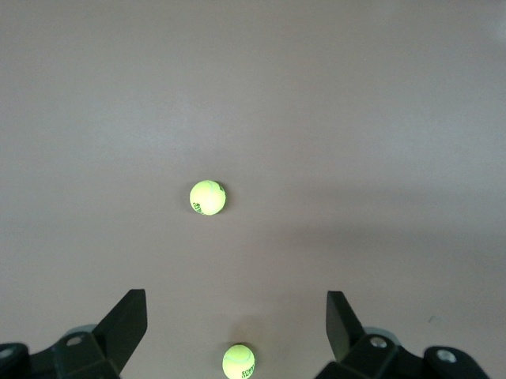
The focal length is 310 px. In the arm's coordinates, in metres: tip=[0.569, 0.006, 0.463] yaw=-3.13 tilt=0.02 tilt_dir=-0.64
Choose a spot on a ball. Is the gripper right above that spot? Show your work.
Ball: at (208, 197)
Spot straight below the gripper: (253, 205)
Gap right in the picture ≈ -0.085 m
Gap up in the picture ≈ 0.023 m
Picture right, in the arm's axes = (cos(yaw), sin(yaw)) = (cos(-3.13), sin(-3.13)) = (-1.000, -0.012)
Picture up, in the arm's axes = (-sin(yaw), cos(yaw)) = (0.012, -1.000)
Move = gap right * picture right + gap up * picture up = -0.085 * (-1.000, -0.012) + 0.023 * (0.012, -1.000) = (0.085, -0.022) m
Target = tip + move = (0.569, 0.006) + (0.085, -0.022) = (0.654, -0.016) m
Length of the move = sqrt(0.085^2 + (-0.022)^2) = 0.088 m
Lined up (within 0.02 m)? 0.088 >= 0.02, so no
